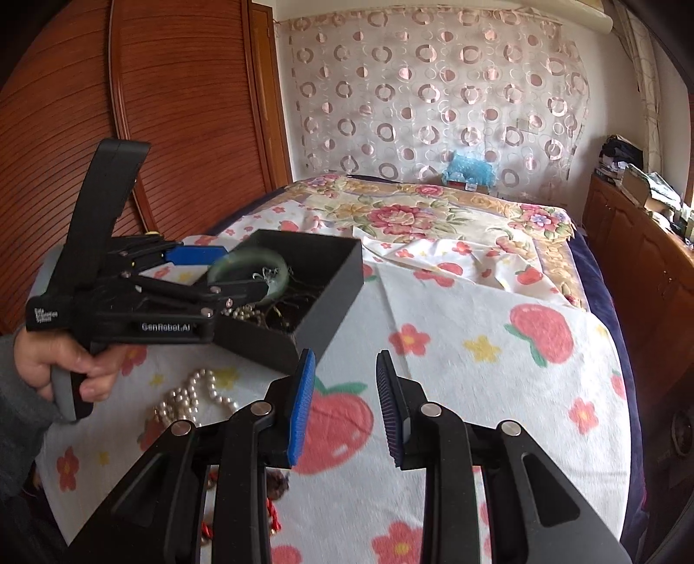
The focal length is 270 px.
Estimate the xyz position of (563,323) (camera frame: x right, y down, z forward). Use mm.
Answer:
(229, 33, 211)

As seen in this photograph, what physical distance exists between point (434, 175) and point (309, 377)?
6.776 ft

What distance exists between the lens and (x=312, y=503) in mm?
128

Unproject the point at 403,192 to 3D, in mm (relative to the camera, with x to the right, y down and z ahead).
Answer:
(282, -491, 1229)

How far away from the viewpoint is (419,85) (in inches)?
55.35

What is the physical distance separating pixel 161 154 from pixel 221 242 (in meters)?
0.69

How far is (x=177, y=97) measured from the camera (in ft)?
2.15

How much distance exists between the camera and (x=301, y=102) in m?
1.79

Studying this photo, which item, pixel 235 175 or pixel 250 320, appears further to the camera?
pixel 235 175

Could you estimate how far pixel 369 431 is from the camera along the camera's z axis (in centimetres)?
16.6

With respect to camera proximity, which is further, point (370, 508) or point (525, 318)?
point (525, 318)

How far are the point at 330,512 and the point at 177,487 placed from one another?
0.405 feet

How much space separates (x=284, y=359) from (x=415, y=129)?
198.7cm

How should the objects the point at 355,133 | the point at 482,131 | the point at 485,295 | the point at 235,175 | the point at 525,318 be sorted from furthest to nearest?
the point at 355,133 > the point at 482,131 > the point at 235,175 > the point at 485,295 > the point at 525,318

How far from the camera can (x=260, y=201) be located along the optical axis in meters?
1.18

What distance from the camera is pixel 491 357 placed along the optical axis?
0.20m

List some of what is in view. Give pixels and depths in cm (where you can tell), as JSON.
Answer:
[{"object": "loose pearl necklace", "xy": [190, 395]}, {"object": "black open box", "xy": [338, 278], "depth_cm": 21.2}, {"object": "pale green jade bangle", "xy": [277, 278]}]

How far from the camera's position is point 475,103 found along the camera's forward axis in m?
1.34
